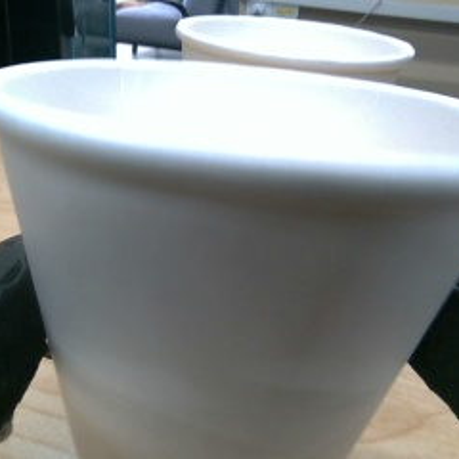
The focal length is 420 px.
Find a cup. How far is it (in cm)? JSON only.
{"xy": [358, 44], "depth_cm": 17.6}
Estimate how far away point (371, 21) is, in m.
1.327
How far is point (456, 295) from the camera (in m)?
0.072
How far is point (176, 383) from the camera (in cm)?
6.1
